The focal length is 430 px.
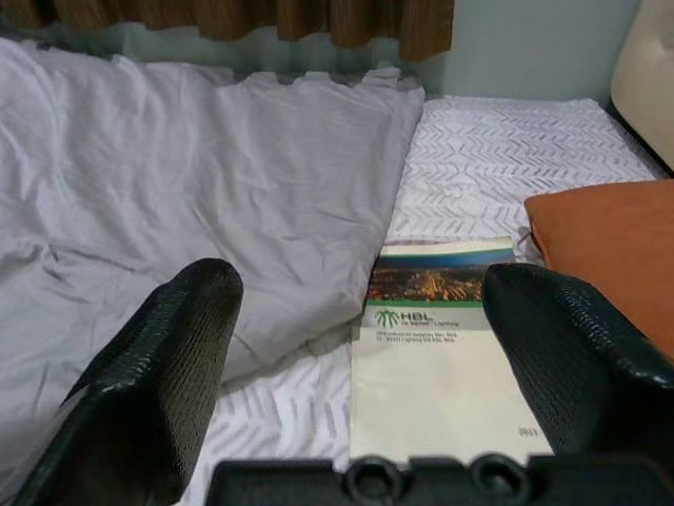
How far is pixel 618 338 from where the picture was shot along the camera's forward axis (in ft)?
0.210

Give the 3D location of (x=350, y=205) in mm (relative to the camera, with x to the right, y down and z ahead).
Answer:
(17, -62, 609)

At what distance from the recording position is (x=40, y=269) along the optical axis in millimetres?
456

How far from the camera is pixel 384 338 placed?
0.446 m

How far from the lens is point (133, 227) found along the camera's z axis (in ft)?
1.867

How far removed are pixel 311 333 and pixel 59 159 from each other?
1.858 ft

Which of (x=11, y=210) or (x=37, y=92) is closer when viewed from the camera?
(x=11, y=210)

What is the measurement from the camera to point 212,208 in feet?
1.987

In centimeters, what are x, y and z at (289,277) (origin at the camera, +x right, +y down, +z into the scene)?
(-5.6, 3.3, 48.7)

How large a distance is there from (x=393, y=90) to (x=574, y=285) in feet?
2.977

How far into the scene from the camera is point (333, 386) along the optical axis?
40.4 centimetres

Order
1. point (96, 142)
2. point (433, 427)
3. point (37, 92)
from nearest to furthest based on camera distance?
point (433, 427) → point (96, 142) → point (37, 92)

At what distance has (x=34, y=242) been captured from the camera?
478mm

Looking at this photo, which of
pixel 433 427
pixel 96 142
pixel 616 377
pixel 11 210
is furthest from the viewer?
pixel 96 142

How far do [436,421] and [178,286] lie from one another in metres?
0.350

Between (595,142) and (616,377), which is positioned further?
(595,142)

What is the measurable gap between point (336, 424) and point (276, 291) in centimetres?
13.4

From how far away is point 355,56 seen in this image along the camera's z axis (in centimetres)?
96.1

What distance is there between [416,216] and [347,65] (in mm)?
522

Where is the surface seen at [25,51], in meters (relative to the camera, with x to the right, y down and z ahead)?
(-0.752, -0.475, 1.028)

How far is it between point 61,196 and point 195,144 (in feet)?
0.732

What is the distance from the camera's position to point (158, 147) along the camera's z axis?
0.746 meters

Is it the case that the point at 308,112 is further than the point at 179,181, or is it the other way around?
the point at 308,112
